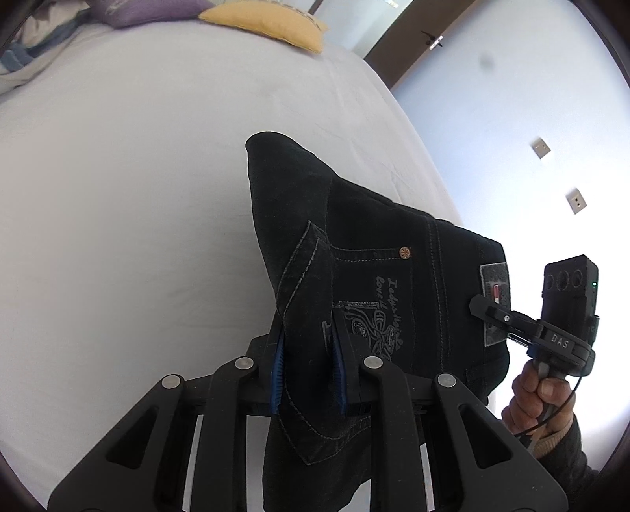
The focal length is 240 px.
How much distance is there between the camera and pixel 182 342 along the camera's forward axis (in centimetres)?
20.8

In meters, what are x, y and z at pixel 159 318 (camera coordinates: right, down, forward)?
(-0.151, 0.062, 0.205)

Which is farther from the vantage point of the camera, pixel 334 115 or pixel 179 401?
pixel 334 115

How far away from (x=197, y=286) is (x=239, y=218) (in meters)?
0.103

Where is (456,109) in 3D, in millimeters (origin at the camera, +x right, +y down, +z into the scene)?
(1098, -1113, 1345)

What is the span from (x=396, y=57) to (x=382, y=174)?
2.405m

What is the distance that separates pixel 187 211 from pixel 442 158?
69.73 inches

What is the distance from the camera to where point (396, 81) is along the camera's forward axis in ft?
5.978

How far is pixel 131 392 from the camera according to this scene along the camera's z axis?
0.159 metres

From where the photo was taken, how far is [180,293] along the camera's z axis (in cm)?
22.6

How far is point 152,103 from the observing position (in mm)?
291

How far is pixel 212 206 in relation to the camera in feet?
0.926

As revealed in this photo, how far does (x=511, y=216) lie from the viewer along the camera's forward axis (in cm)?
103.2

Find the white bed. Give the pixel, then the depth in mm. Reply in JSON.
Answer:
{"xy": [138, 197], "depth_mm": 236}

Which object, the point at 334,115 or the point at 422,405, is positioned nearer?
the point at 422,405

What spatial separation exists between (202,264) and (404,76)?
2523mm

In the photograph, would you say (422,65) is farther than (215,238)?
Yes

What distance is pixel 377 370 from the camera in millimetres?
72
